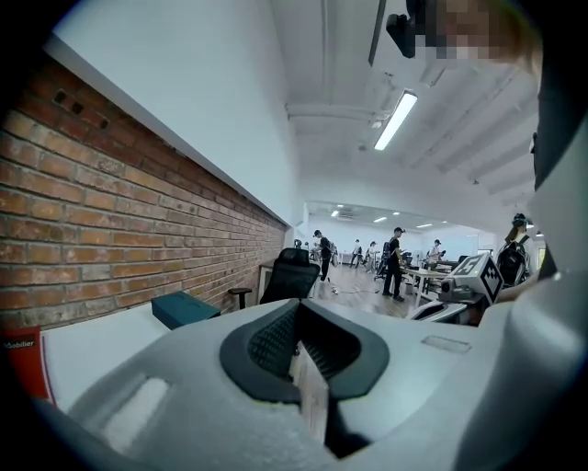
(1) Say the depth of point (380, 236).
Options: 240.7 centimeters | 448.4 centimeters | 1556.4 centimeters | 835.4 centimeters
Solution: 448.4 centimeters
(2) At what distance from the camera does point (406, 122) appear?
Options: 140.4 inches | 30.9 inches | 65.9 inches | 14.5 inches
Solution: 65.9 inches
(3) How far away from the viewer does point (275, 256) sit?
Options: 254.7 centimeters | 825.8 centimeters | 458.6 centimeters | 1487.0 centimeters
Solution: 254.7 centimeters
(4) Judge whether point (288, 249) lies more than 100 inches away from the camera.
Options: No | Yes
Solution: No
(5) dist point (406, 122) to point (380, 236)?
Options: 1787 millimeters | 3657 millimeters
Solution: 3657 millimeters
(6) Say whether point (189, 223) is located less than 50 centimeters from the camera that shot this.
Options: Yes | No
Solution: No
